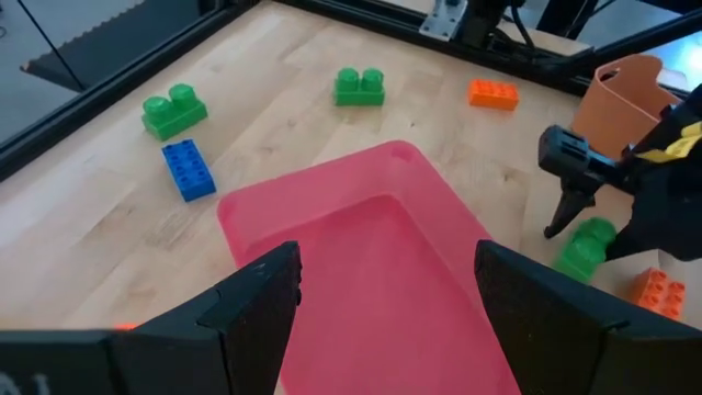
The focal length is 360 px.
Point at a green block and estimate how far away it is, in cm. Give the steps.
Pixel: (173, 114)
Edge pixels: (145, 124), (197, 98)
Size in the image = √((197 − 145)² + (124 − 98)²) = 58 px
True size ≈ 6.1 cm
Depth = focal length × true size ÷ size in the image = 360 × 6.1 ÷ 58 = 37.9 cm
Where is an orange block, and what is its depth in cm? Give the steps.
Pixel: (496, 94)
Edge pixels: (468, 91), (518, 98)
Size in the image = √((518 − 468)² + (98 − 91)²) = 50 px
True size ≈ 6.8 cm
Depth = focal length × true size ÷ size in the image = 360 × 6.8 ÷ 50 = 49.0 cm
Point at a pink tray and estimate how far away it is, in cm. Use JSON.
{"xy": [393, 336], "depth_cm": 28.8}
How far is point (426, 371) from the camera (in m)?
0.27
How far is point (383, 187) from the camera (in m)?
0.37
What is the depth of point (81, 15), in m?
2.14
